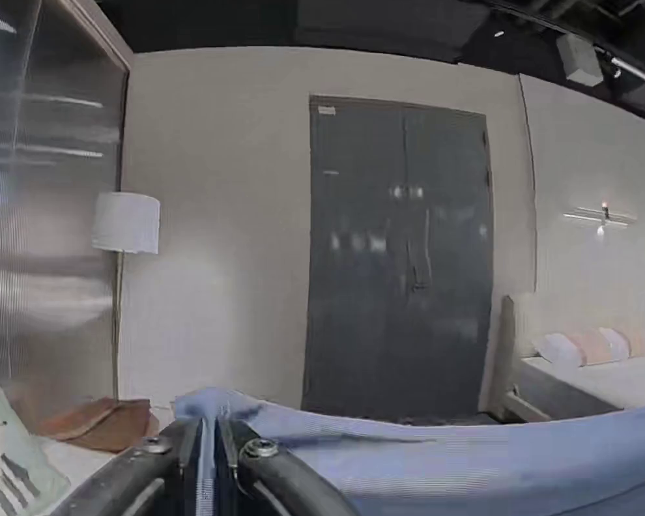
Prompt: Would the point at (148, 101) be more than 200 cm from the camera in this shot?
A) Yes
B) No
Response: A

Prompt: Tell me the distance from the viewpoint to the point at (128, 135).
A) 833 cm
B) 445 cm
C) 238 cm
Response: C

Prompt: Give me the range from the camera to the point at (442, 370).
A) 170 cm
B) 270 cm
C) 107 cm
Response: B

